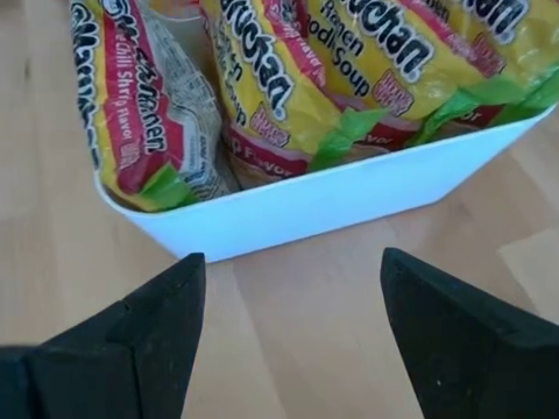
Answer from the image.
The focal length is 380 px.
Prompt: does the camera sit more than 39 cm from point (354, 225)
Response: No.

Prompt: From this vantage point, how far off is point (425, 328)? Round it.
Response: 8 cm.

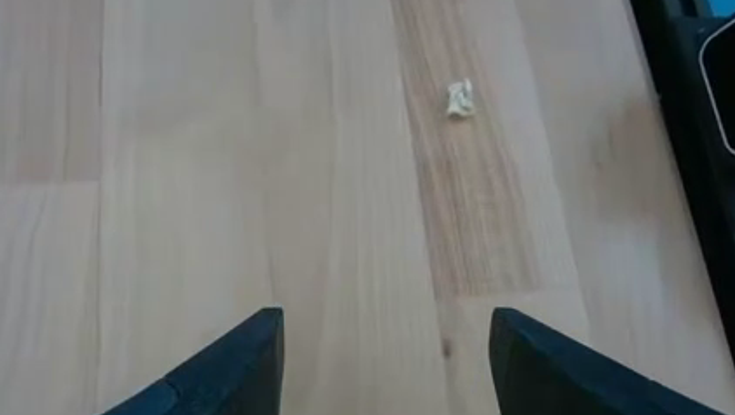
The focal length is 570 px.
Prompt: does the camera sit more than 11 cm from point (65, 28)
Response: Yes.

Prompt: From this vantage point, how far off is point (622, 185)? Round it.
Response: 19 cm.

